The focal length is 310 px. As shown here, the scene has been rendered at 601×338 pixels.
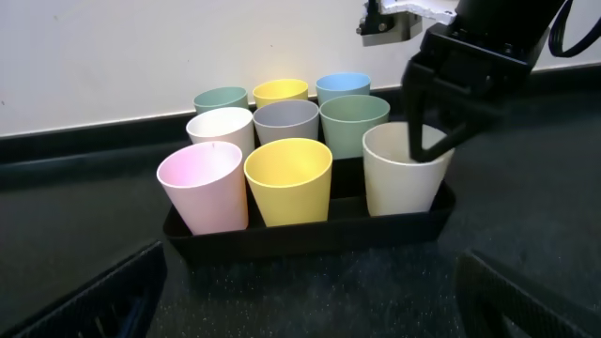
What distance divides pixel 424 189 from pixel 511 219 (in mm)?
119

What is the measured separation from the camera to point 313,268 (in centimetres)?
27.5

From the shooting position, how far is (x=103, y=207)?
1.271 ft

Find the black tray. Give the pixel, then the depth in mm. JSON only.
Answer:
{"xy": [310, 241], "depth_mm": 280}

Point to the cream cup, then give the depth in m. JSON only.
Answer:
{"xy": [399, 188], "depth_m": 0.256}

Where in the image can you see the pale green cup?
[354,118]

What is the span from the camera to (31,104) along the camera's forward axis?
485 millimetres

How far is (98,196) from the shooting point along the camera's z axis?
16.13 inches

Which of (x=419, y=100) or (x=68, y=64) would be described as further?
(x=68, y=64)

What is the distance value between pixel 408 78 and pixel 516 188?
238mm

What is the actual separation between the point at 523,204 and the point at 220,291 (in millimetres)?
315

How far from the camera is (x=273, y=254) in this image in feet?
0.94

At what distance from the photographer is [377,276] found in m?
0.26

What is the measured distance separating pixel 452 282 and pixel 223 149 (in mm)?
233

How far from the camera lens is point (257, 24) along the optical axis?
1.449 feet

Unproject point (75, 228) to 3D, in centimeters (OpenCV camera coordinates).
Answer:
(-25.9, 7.0, 35.8)

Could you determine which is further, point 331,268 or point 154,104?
point 154,104

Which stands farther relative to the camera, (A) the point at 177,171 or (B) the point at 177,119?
(B) the point at 177,119

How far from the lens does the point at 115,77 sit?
0.47 m

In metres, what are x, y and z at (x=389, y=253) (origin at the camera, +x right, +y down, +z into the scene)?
(0.088, 0.077, 0.281)
